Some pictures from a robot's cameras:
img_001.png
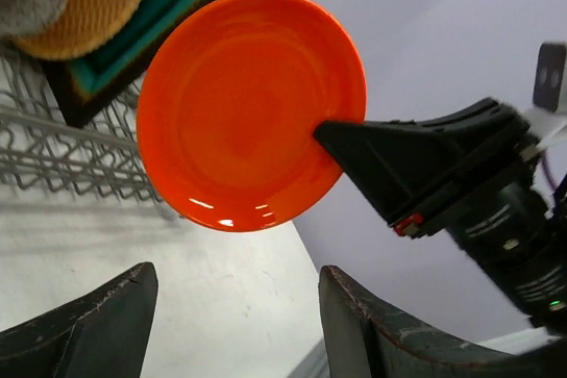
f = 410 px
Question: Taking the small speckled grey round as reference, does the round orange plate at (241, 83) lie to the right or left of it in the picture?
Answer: right

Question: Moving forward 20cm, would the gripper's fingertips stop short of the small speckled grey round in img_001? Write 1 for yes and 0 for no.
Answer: 1

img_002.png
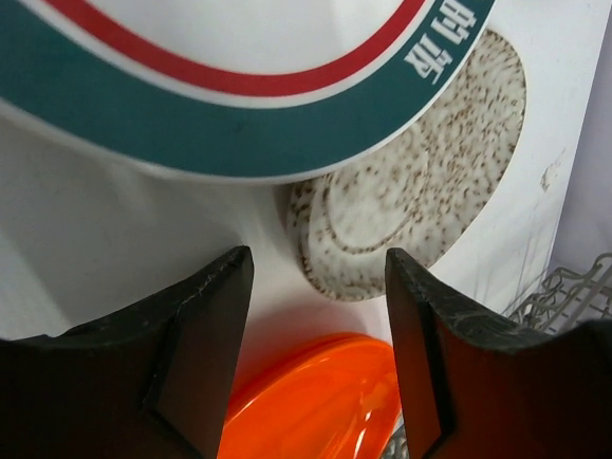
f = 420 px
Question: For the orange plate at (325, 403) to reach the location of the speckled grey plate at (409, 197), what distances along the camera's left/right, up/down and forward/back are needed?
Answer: 4.2cm right; 10.1cm up; 0.3cm forward

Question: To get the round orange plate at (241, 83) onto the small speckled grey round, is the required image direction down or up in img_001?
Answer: up

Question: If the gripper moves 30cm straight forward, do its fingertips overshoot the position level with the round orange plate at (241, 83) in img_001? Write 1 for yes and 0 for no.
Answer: 1

